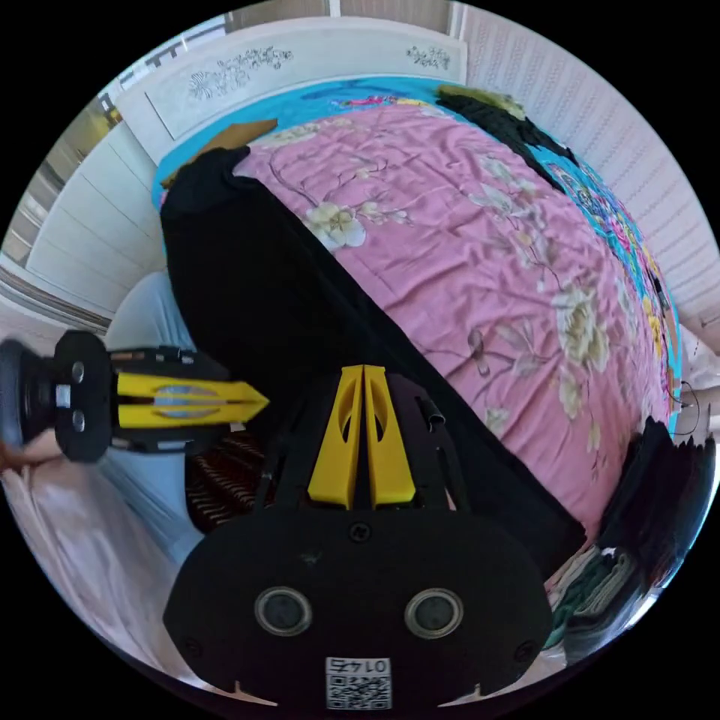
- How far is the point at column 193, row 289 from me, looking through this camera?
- 23.5 centimeters.
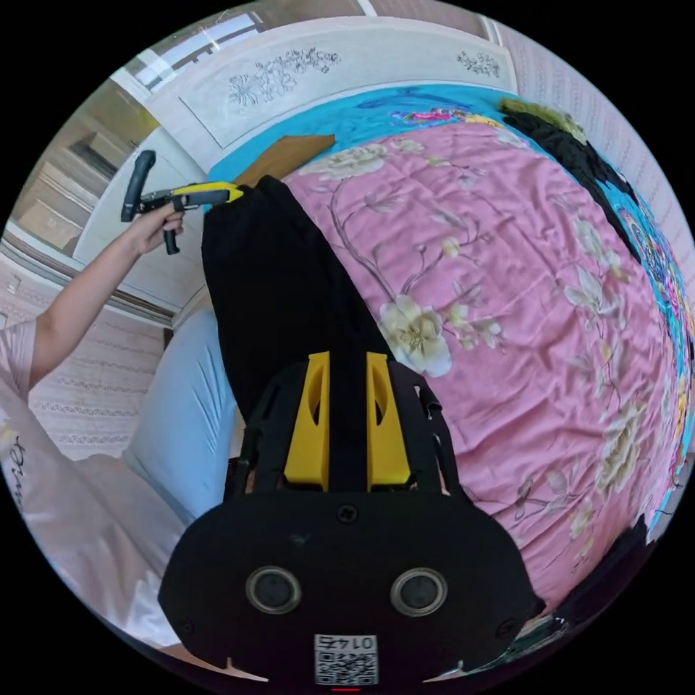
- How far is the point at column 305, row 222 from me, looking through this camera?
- 28.4 centimeters.
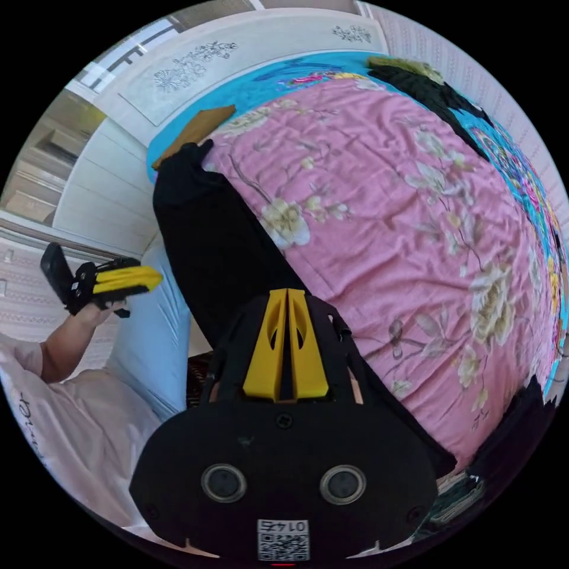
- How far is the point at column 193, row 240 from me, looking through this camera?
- 30.0 centimeters.
